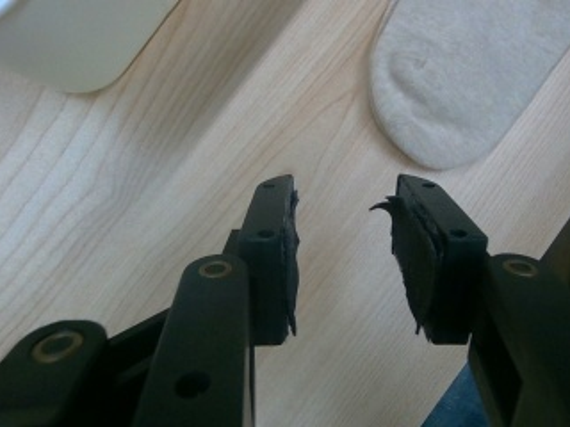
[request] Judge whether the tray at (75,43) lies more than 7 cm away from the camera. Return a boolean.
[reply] true
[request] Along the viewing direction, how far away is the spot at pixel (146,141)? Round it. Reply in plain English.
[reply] The spot at pixel (146,141) sits about 18 cm away.
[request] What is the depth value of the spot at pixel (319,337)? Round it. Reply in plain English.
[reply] Roughly 18 cm from the viewpoint.
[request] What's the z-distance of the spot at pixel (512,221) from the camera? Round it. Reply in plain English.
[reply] Around 18 cm.
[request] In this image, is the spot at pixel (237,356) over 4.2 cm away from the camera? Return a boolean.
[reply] true
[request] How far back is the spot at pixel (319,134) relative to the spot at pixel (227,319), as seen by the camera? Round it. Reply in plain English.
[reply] 12 cm.
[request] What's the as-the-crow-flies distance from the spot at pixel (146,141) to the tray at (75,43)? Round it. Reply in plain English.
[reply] About 5 cm apart.
